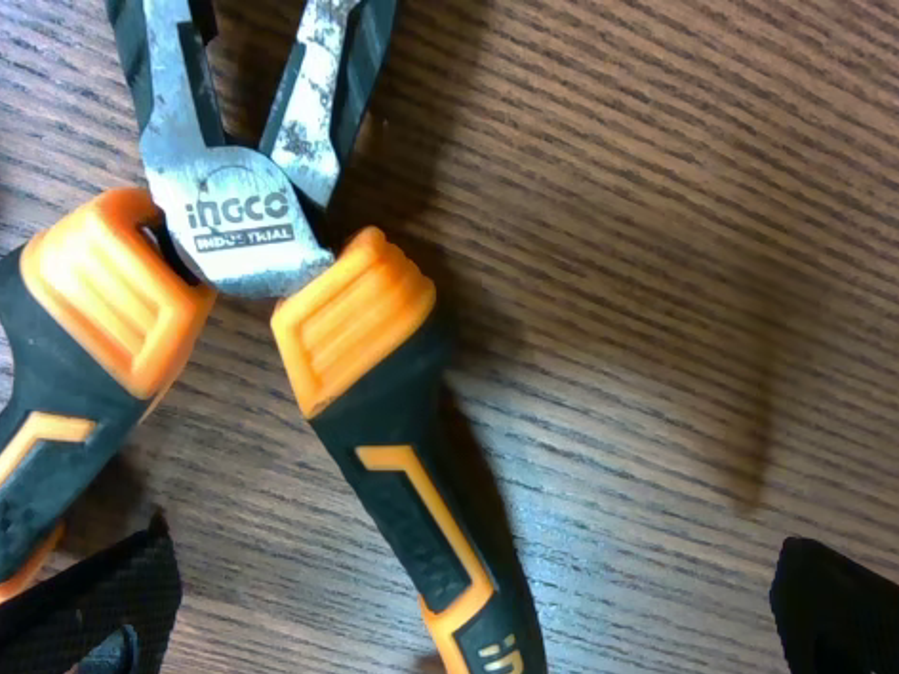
<question>Looking at the gripper, is the pliers off to its left or its right?</question>
<answer>left</answer>
